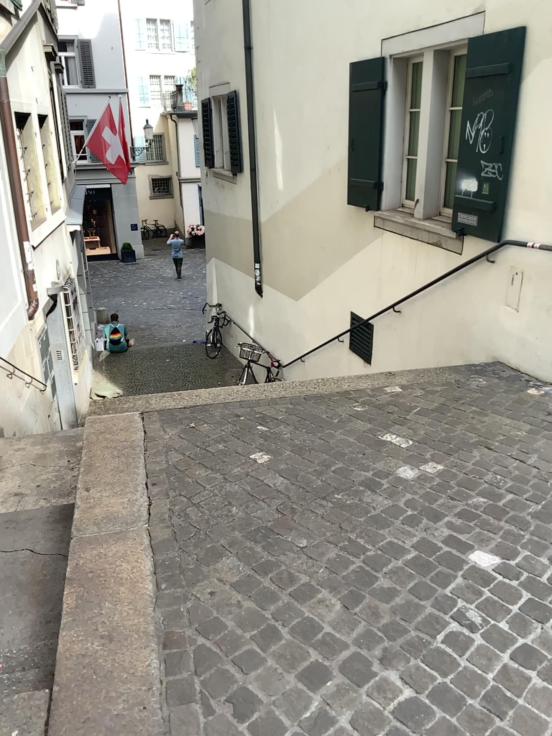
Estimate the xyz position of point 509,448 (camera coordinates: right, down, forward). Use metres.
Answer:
(1.22, 0.46, 3.17)

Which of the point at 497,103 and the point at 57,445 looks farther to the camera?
the point at 57,445

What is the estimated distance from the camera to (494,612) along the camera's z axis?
81.9 inches

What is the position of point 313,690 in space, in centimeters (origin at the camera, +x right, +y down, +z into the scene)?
(11, 98, 181)

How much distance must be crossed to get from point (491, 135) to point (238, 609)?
12.0ft

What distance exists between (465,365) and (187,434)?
2.17 metres

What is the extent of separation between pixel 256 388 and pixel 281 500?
1481mm

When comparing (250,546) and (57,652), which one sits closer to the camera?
(57,652)

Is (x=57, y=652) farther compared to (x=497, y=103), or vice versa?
(x=497, y=103)

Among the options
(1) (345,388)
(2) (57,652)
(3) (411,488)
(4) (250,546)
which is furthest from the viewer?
(1) (345,388)

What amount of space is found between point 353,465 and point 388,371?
161 cm

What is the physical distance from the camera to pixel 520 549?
2.38 meters

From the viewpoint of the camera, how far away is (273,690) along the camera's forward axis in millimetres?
1807

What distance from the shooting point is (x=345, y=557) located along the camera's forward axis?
2375mm

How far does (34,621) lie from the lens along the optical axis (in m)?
2.66

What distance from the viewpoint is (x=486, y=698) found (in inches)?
69.6

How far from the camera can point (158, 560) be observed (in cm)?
240

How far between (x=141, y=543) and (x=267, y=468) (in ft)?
2.61

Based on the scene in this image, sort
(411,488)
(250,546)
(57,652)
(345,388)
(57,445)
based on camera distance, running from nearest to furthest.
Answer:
(57,652) → (250,546) → (411,488) → (345,388) → (57,445)

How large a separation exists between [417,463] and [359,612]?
1.13 meters

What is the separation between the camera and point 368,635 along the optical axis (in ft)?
6.55

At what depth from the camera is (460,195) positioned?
4633 millimetres

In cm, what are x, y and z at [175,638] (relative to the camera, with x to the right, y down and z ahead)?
(-33, 92, 201)
